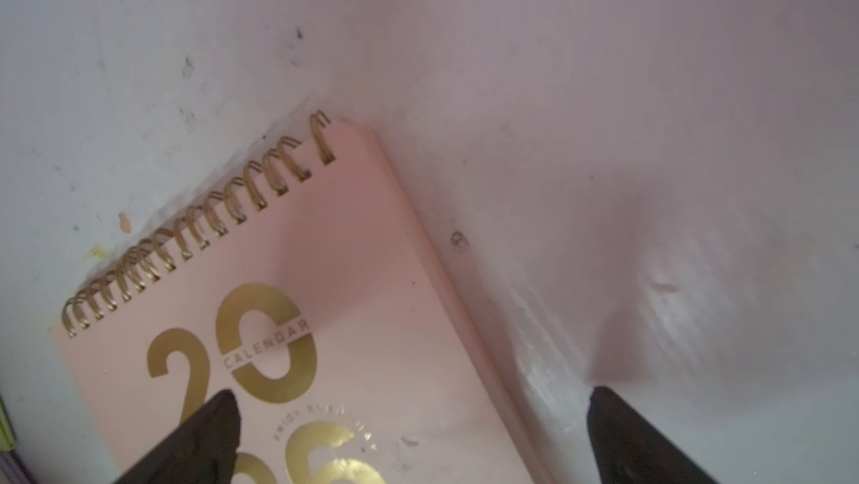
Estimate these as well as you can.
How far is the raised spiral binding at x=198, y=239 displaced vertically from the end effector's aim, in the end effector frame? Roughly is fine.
1 in up
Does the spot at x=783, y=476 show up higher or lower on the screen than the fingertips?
lower
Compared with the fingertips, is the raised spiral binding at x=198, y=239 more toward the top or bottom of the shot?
top
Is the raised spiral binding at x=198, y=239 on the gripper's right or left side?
left
